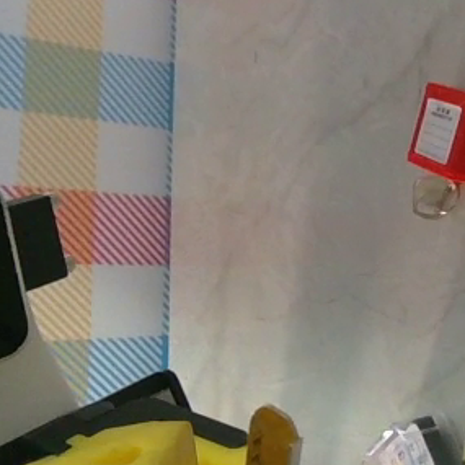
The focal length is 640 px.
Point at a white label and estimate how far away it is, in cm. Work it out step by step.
Pixel: (441, 121)
Edge pixels: (430, 158), (445, 103)
Apparent size = √((445 - 430)² + (158 - 103)²) = 57 px
Actual size ≈ 3.0 cm
Depth = focal length × actual size / apparent size = 640 × 3.0 / 57 = 33.7 cm
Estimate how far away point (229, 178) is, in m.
0.61
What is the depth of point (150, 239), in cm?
79.6
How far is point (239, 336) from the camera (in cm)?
57.5
